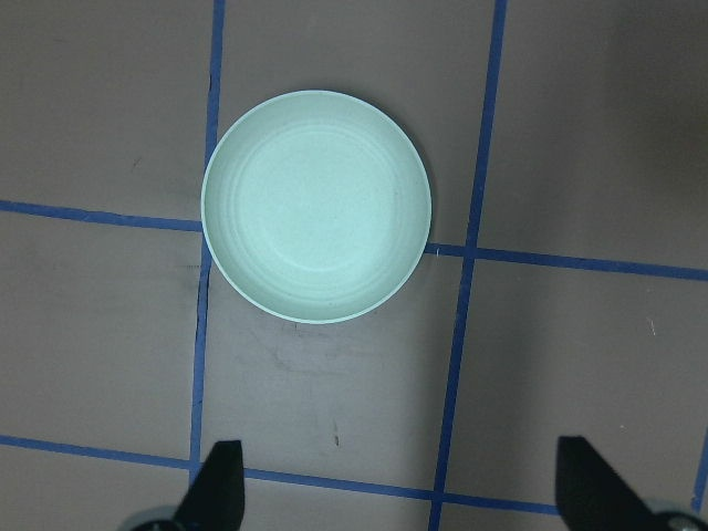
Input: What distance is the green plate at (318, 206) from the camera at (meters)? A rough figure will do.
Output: Around 0.46 m.
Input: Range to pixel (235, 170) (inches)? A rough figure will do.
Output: Depth: 18 in.
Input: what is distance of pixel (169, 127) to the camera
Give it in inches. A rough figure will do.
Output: That's 18 in.
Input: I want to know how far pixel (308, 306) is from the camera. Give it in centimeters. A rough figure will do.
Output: Its depth is about 47 cm.
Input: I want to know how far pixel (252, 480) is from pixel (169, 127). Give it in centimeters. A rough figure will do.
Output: It's about 35 cm.
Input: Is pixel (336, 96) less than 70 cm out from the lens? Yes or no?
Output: yes
